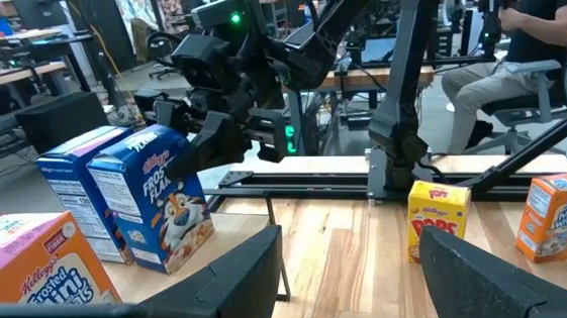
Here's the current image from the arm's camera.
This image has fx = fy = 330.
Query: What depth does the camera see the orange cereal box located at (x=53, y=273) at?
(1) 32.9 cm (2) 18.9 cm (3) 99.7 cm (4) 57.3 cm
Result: (2)
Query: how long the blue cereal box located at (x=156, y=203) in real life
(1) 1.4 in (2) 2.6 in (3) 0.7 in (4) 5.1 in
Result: (4)
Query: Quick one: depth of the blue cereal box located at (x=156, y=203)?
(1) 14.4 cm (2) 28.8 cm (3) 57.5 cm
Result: (2)
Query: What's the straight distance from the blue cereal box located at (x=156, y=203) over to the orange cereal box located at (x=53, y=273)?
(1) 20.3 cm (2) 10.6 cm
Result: (2)
